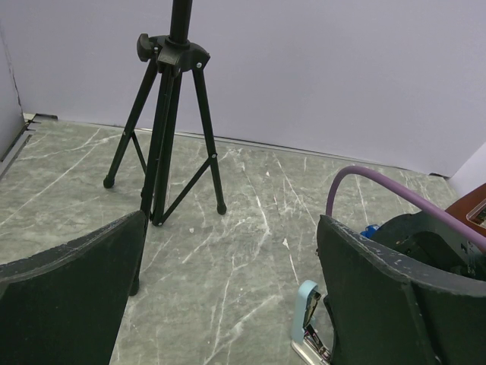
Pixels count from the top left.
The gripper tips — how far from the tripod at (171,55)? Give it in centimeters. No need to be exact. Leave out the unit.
22
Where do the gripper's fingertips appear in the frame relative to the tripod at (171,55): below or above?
below
